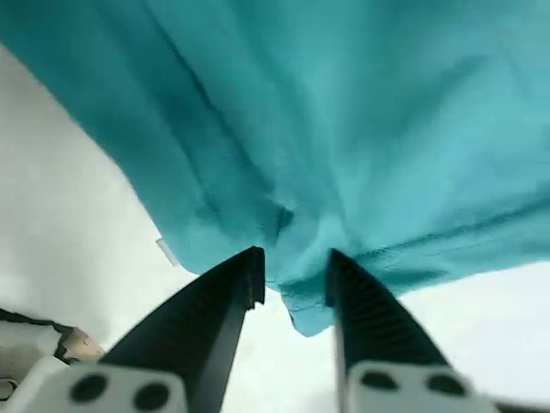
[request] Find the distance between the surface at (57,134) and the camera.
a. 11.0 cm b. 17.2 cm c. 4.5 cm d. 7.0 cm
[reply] b.
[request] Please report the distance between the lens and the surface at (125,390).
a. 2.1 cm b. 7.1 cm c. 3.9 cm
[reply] b.
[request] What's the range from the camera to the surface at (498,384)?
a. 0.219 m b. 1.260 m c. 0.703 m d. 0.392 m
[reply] a.
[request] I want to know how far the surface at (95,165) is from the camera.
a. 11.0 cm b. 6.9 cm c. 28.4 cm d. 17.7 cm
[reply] d.
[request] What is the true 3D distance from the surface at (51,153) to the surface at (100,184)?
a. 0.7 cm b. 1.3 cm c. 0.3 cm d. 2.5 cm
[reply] d.
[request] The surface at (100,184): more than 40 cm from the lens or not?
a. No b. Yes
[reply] a.
